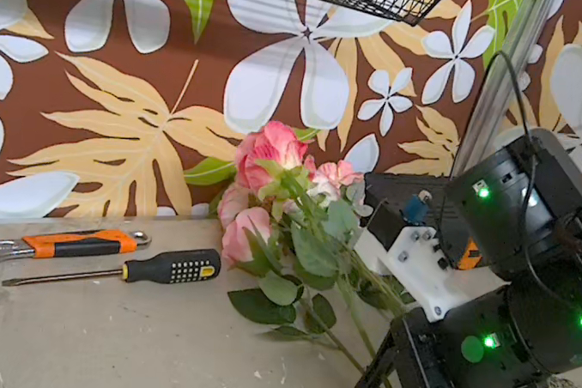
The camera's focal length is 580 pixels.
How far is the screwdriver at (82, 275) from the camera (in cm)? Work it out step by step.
Real span ≈ 18.8 cm
Endpoints: (2, 282), (220, 263)
Span in the image = sqrt((220 - 2)^2 + (282 - 263)^2) = 219 px
Depth = focal length * real span / span in the image = 580 * 18.8 / 219 = 49.8 cm
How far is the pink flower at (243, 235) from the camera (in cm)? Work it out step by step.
Real span ≈ 6.3 cm
Endpoints: (223, 259), (266, 210)
Span in the image = sqrt((266 - 223)^2 + (259 - 210)^2) = 65 px
Depth = focal length * real span / span in the image = 580 * 6.3 / 65 = 56.2 cm
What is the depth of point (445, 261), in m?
0.399
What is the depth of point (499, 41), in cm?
88.0
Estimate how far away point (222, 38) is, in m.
0.634
